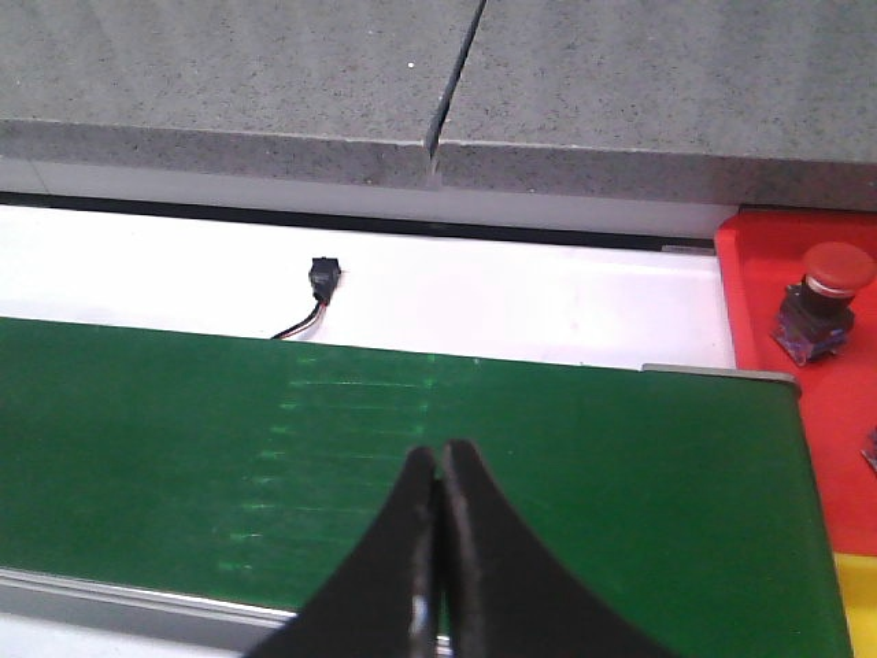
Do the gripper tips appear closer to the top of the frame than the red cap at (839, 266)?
No.

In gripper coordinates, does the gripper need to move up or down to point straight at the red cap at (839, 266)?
Down.

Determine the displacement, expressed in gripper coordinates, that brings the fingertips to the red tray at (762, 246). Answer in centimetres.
23.2 centimeters to the right / 5.6 centimeters down / 38.2 centimeters forward.

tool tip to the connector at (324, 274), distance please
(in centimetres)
About 40.3 centimeters.

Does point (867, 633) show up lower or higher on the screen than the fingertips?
Lower.

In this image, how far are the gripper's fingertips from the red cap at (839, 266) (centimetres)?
About 36.0 centimeters.

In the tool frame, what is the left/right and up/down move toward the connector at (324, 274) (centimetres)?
8.9 centimeters to the left / 7.9 centimeters down.

